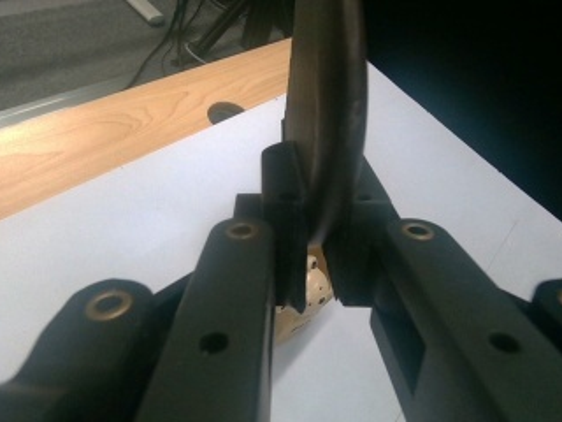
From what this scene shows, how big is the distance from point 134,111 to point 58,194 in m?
0.134

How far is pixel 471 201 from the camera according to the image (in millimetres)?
451

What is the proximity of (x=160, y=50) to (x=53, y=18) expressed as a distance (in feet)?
1.224

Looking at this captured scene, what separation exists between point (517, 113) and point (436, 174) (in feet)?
0.666

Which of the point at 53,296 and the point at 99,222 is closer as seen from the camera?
the point at 53,296

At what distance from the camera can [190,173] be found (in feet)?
1.145

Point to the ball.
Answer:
[317,291]

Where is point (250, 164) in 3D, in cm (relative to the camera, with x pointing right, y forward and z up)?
(-3.0, 37.6, 4.6)

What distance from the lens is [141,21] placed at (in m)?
1.484

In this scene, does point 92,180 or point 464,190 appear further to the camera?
point 464,190

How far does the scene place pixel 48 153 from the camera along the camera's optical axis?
0.339 meters

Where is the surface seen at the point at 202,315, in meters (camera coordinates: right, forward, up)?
(-0.012, 0.059, -0.016)

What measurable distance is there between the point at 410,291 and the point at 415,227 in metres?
0.018

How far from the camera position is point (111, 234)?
0.294m

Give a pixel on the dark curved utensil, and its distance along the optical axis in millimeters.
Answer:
[327,106], 74 millimeters

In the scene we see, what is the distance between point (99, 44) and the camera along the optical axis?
4.408ft

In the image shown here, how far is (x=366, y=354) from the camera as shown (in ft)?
0.996

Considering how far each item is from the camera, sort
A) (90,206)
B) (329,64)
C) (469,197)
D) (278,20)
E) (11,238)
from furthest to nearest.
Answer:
(278,20) → (469,197) → (90,206) → (11,238) → (329,64)

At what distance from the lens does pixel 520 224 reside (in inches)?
17.97
